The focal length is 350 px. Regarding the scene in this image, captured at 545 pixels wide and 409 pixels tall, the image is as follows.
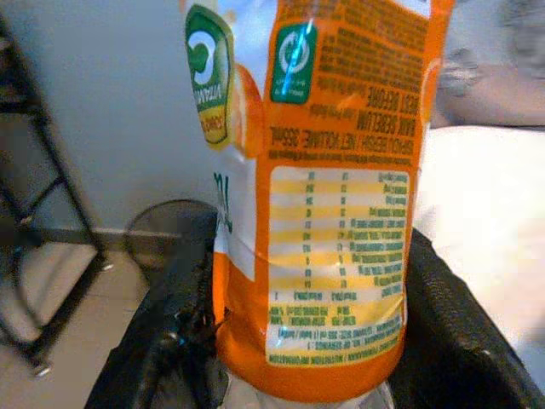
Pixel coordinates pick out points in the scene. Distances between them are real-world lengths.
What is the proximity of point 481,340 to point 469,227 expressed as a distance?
423 millimetres

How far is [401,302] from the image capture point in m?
0.063

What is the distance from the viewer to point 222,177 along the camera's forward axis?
0.063 m

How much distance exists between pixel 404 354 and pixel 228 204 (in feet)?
0.143

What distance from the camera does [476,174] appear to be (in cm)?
49.9

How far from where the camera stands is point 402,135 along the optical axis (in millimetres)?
61

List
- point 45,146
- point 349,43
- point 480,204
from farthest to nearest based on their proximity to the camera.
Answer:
point 45,146 > point 480,204 > point 349,43

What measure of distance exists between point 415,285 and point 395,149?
0.026 metres

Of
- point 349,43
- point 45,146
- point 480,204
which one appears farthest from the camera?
point 45,146

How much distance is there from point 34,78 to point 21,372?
0.709 m

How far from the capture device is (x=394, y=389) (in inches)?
2.71

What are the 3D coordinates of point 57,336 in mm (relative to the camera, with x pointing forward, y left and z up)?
(885, 548, -343)

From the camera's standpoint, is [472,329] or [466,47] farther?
[466,47]

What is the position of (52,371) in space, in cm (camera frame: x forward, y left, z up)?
(83.0, 52.5, -40.5)

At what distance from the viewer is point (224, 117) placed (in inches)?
2.41

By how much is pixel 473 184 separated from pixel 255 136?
51.3 centimetres

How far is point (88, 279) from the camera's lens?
3.250 ft

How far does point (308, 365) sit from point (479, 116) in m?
0.611

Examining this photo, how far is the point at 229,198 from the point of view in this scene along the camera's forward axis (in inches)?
2.45

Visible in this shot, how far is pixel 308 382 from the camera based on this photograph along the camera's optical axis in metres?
0.057

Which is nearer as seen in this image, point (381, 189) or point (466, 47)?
point (381, 189)

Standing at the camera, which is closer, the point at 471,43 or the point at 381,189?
the point at 381,189

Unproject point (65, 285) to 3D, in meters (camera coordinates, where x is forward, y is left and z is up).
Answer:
(0.921, 0.550, -0.222)
